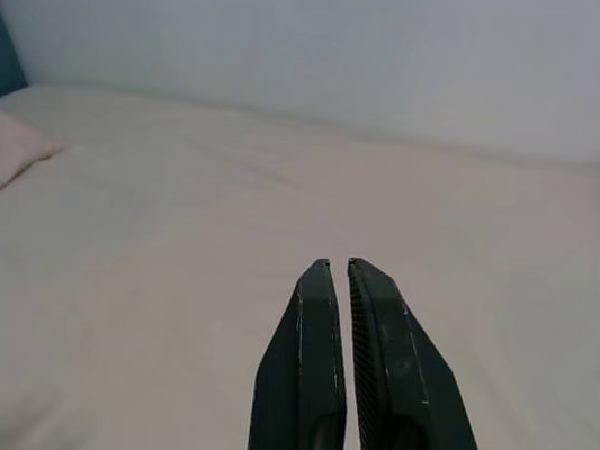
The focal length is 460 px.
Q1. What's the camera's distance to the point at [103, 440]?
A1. 42.4 cm.

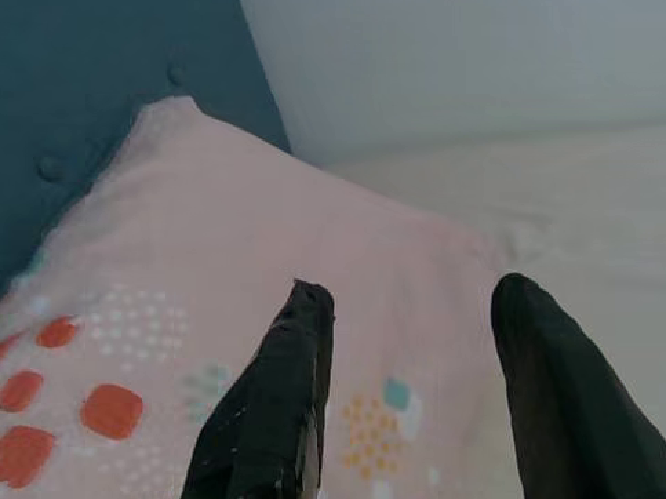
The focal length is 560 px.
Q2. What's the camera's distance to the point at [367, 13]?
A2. 78.7 cm.

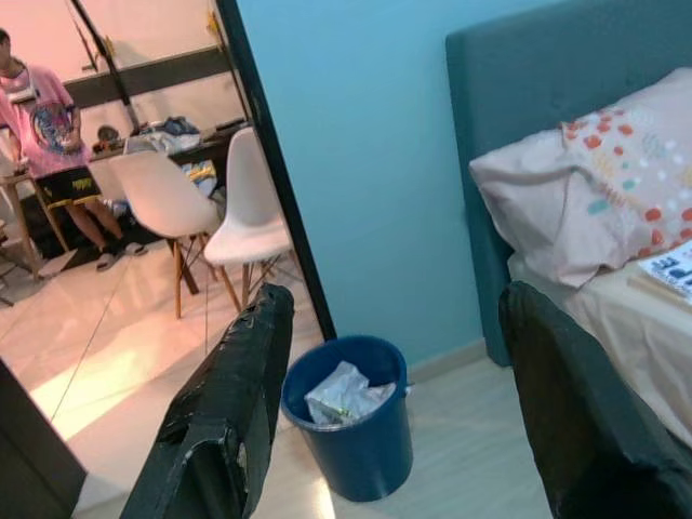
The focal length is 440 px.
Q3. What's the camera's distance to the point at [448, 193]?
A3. 108.3 cm.

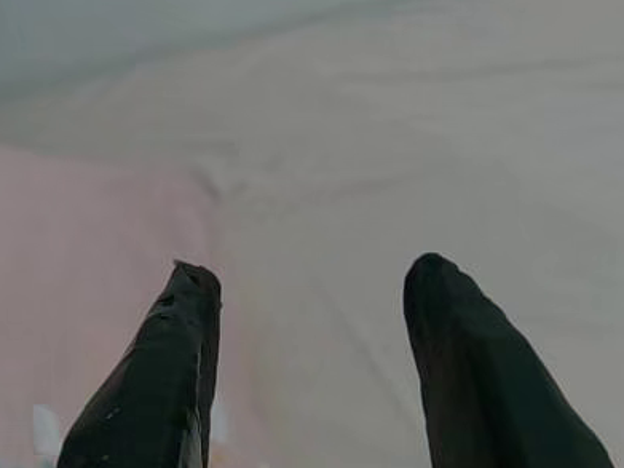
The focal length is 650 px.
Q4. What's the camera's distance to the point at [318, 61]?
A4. 80.0 cm.

